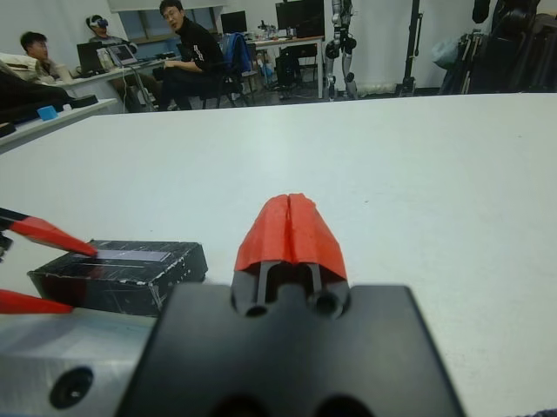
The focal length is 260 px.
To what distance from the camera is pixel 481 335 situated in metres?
0.14

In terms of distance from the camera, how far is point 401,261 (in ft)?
0.63

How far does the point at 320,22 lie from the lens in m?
2.85

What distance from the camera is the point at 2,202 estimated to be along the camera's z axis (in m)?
0.38

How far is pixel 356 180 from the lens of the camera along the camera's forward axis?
0.31 meters

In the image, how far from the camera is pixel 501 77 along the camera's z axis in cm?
138.5

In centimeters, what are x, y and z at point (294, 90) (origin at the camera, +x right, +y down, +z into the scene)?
(10.3, -178.0, 343.8)

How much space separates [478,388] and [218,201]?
276mm

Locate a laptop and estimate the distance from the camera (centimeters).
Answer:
[117, 54], 243.3 centimeters

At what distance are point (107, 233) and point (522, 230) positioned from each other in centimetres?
38.7

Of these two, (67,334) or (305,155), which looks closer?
(67,334)

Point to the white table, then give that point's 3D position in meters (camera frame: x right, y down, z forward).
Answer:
[452, 165], at (0.200, -0.072, 0.314)

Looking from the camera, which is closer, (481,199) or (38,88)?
(481,199)

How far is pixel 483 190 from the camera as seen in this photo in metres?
0.26

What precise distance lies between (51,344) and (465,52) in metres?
2.81

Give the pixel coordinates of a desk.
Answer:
[52, 125]

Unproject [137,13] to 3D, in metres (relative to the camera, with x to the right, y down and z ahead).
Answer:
(-1.877, -2.656, 3.188)

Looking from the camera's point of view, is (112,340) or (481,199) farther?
(481,199)

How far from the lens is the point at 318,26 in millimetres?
2873

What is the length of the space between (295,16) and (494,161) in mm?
3460
